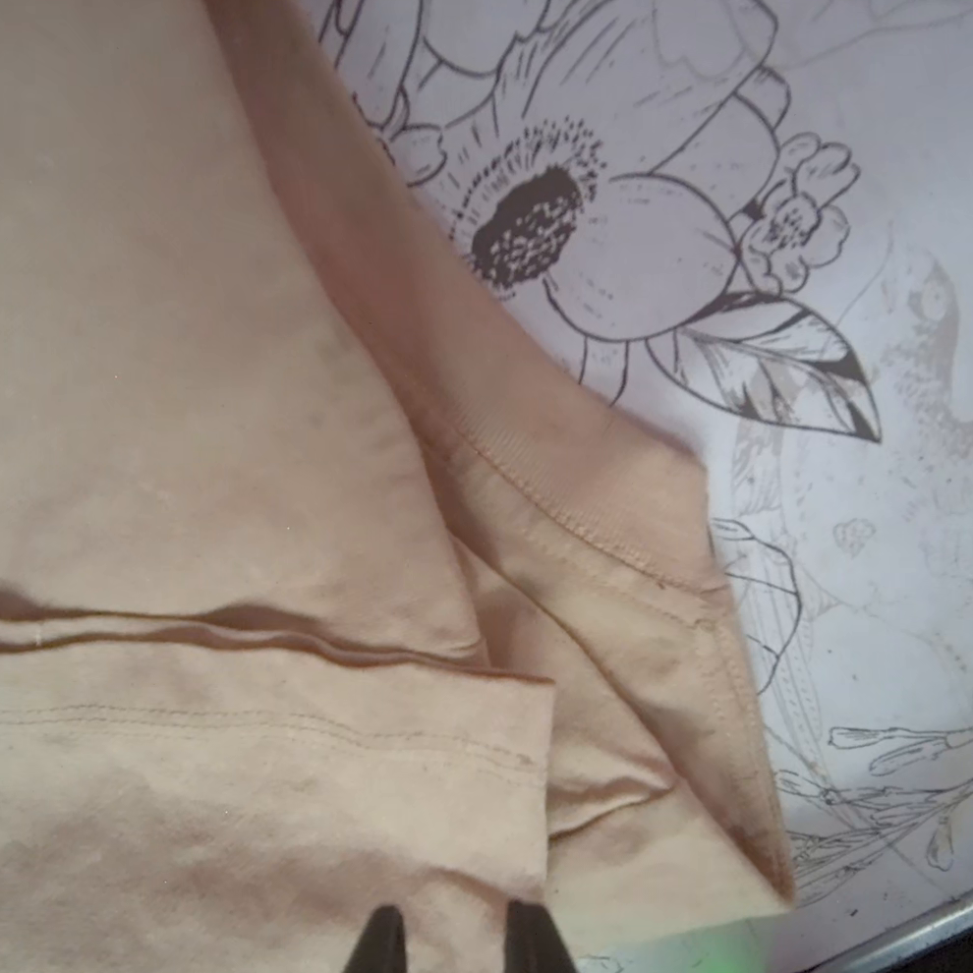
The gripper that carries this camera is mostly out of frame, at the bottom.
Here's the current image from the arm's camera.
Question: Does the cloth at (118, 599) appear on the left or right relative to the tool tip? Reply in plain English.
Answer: Should be left.

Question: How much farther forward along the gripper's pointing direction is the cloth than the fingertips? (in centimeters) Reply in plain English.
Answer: Close to 6.5 cm.

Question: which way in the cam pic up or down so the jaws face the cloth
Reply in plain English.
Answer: Up in the wrist-cam view.

